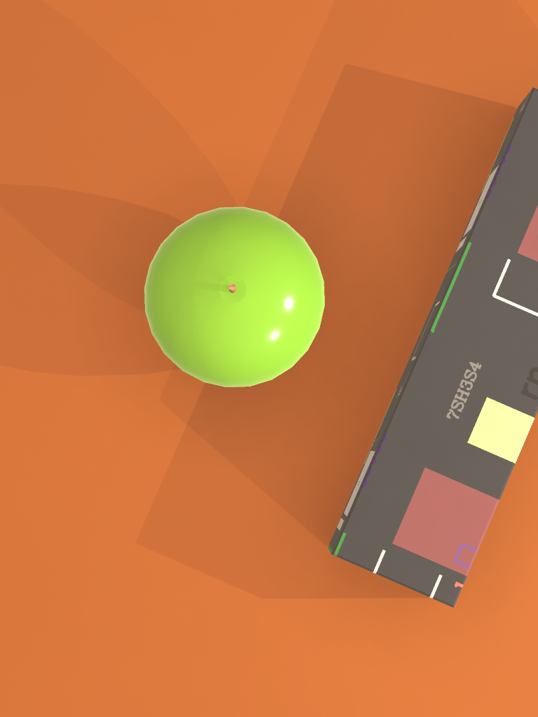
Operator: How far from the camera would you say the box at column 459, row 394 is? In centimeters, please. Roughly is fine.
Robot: The camera is separated from the box at column 459, row 394 by 57 centimeters.
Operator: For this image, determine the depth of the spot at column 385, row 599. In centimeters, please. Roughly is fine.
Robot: From where the picture was taken, the spot at column 385, row 599 is about 60 centimeters away.
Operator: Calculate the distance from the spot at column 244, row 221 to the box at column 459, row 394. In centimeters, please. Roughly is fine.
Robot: The real-world distance between the spot at column 244, row 221 and the box at column 459, row 394 is approximately 10 centimeters.
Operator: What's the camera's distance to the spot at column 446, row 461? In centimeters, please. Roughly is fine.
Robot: The spot at column 446, row 461 sits 57 centimeters from the camera.
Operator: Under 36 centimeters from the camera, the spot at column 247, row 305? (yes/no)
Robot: No
